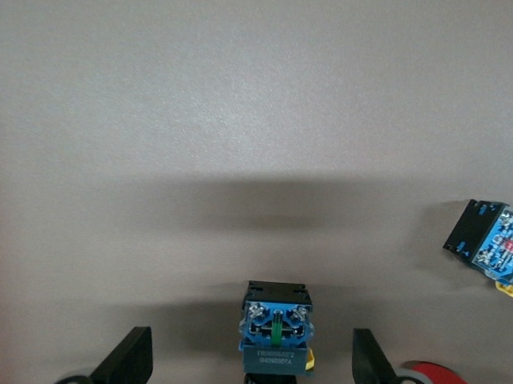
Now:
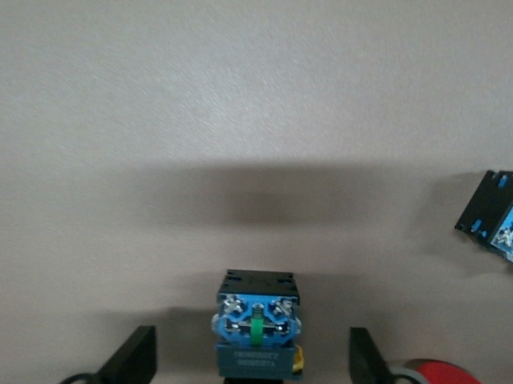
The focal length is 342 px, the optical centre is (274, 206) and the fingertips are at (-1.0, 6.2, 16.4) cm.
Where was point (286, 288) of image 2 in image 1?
[301, 297]
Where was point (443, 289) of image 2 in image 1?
[433, 300]
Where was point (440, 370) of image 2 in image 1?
[431, 370]
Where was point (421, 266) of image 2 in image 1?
[414, 280]
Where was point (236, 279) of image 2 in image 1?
[258, 289]
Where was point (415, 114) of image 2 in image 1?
[410, 150]
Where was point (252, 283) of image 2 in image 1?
[272, 293]
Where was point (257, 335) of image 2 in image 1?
[277, 337]
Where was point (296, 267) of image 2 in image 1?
[308, 279]
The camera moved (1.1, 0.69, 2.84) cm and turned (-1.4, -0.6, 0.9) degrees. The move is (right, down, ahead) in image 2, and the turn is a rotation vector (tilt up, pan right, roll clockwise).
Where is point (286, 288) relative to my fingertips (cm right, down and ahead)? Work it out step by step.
Same point in image 1: (301, 297)
Lens distortion: small
Without the rotation = (301, 297) rotated by (1.4, 0.6, -0.9) degrees = (306, 288)
Disparity in x = 306 - 286 = 20 px
Pixels from centre = 306 - 274 = 32 px
Depth = (focal length * move right - pixels from centre * move ahead) / disparity = (342 * 1.1 - 32 * 2.84) / 20 = (376.2 - 90.88) / 20 = 285.32 / 20 = 14.3 cm
Right of the camera = (x - centre x) * depth / focal length = (286 - 274) * 14.3 / 342 = 0.5 cm
Down from the camera = (y - centre y) * depth / focal length = (288 - 206) * 14.3 / 342 = 3.4 cm
From the fingertips = (right, down, depth) - fingertips = (0.5, 3.4, 14.3) - (-1.0, 6.2, 16.4) = (1.5, -2.8, -2.1) cm
Between the fingers? no
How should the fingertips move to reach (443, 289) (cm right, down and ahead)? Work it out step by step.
Same point in image 1: (433, 300)
Lens distortion: small
Without the rotation = (433, 300) rotated by (1.4, 0.6, -0.9) degrees = (438, 289)
Disparity in x = 438 - 443 = -5 px, too small to triangulate
Depth ≈ 17.2 cm
Right of the camera = (x - centre x) * depth / focal length = (443 - 274) * 17.2 / 342 = 8.5 cm
Down from the camera = (y - centre y) * depth / focal length = (289 - 206) * 17.2 / 342 = 4.2 cm
From the fingertips = (right, down, depth) - fingertips = (8.5, 4.2, 17.2) - (-1.0, 6.2, 16.4) = (9.5, -2.0, 0.8) cm
Between the fingers? no
